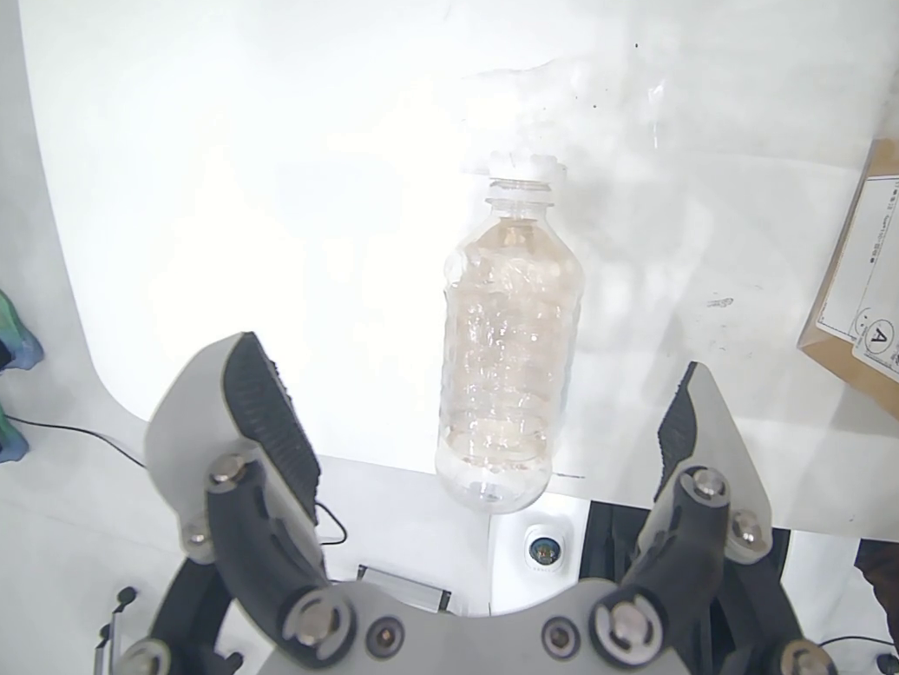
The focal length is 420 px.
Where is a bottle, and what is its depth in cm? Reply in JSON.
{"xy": [515, 282], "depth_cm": 18.1}
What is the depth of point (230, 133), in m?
0.23
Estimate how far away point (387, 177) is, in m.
0.23
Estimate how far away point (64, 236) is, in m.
0.27
